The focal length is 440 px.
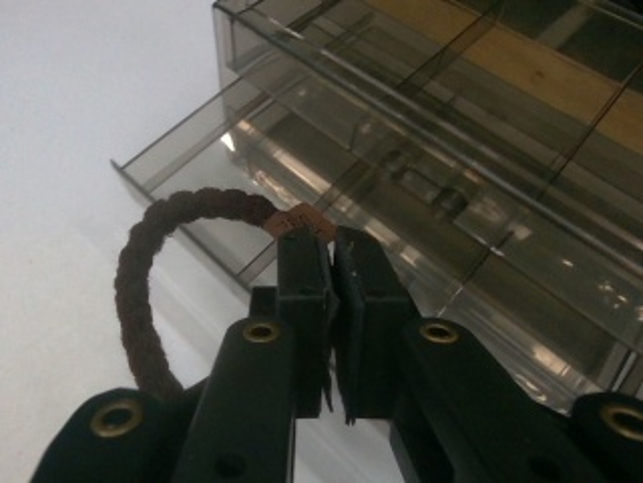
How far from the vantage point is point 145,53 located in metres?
0.312

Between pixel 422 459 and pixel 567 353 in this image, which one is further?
pixel 567 353

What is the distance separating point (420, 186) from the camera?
0.557 feet

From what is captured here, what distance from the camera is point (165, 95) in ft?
0.966

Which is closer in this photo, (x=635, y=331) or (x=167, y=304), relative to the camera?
(x=635, y=331)

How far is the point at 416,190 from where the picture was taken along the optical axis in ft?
0.560

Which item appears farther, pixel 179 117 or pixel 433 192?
pixel 179 117

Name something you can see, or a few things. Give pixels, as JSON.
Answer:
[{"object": "dark braided hair tie", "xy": [141, 272]}, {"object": "small copper-coloured tag", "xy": [304, 220]}]

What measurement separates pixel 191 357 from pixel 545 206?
0.165 m

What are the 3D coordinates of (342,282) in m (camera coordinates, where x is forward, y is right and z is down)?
(0.090, 0.004, 0.008)

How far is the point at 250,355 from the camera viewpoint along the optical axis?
2.57 inches

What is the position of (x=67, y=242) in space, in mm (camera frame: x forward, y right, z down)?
(233, -143, 1)

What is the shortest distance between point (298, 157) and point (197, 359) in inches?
4.45

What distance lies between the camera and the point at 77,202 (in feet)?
0.806

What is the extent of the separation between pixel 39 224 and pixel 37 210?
0.011 meters

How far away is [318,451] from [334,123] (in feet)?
0.479

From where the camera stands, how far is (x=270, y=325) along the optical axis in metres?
0.073

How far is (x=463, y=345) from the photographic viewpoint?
7.1 cm
